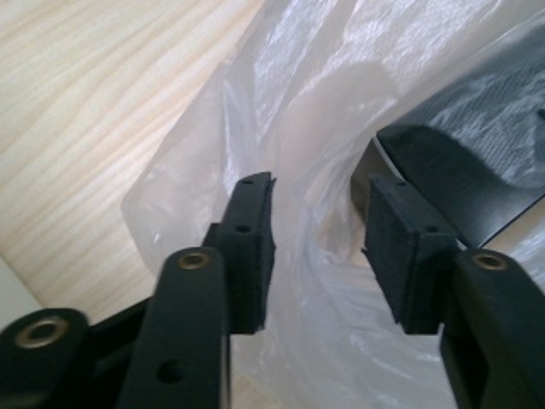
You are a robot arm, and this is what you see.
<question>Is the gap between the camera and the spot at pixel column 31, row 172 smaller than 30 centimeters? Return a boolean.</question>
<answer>true</answer>
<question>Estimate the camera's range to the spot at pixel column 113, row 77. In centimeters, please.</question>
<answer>Maybe 19 centimeters.</answer>
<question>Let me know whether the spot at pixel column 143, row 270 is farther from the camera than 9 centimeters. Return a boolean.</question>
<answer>true</answer>
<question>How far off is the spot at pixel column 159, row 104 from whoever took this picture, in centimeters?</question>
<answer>About 19 centimeters from the camera.</answer>
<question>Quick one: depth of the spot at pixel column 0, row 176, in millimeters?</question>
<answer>Somewhere near 177 millimeters.</answer>
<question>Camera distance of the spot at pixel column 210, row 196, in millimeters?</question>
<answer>173 millimeters or so.</answer>
